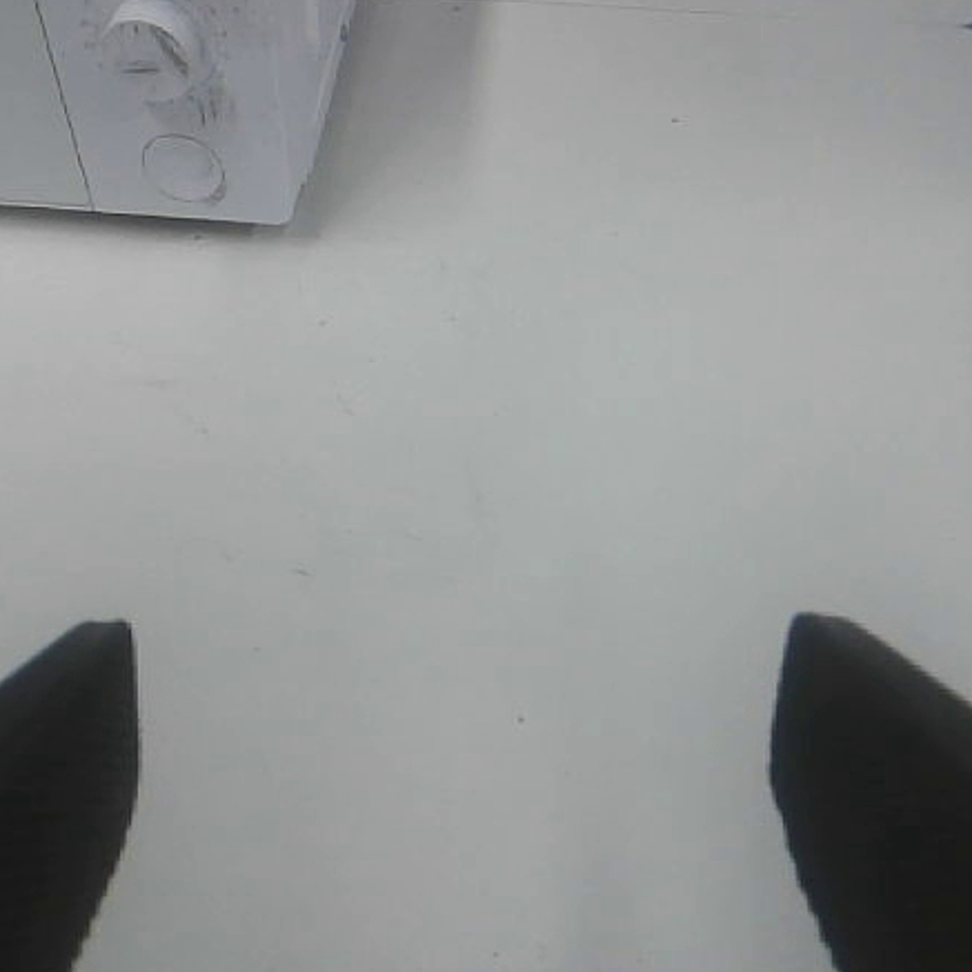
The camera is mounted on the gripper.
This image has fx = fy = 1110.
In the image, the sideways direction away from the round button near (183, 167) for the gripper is right.
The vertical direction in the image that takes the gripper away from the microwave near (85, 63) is down.
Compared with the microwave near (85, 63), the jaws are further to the right in the image.
